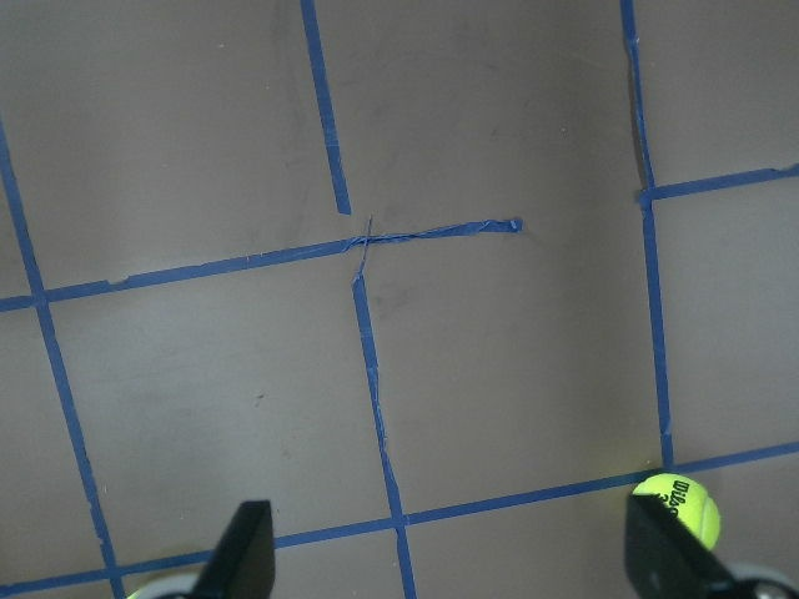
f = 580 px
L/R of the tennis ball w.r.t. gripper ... right
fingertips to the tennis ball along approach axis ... 28.0 cm
